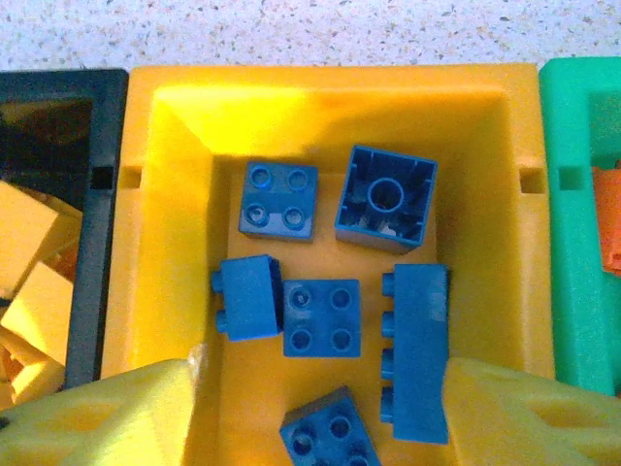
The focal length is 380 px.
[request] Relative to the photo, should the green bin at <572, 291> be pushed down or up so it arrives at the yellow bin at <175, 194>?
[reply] up
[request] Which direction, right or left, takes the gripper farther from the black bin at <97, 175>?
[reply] right
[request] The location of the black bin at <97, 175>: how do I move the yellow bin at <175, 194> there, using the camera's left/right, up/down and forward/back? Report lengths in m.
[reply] left by 0.018 m, then up by 0.004 m, then back by 0.014 m
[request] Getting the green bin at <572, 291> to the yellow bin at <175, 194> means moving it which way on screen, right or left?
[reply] left
